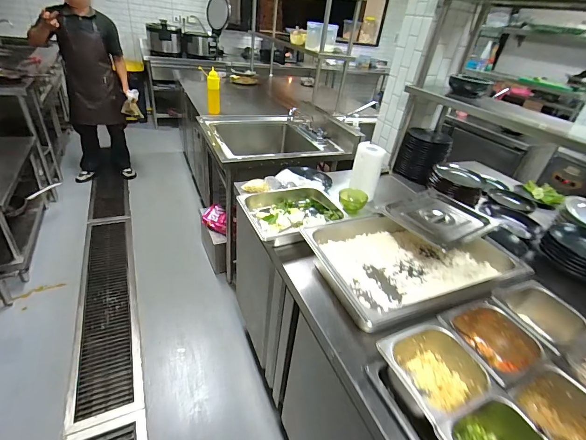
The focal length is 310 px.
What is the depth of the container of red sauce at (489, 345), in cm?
66.0
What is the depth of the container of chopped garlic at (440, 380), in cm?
59.2
